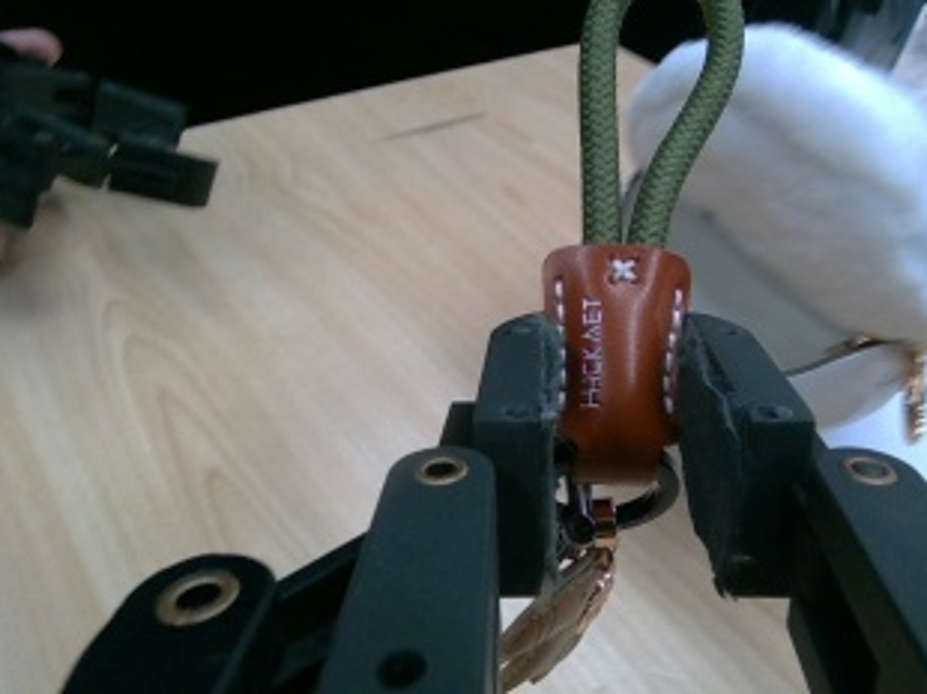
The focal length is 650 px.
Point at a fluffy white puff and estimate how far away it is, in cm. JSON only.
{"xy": [832, 180], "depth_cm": 16.2}
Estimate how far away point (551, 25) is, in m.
1.334
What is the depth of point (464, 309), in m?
0.329
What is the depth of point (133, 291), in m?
0.309
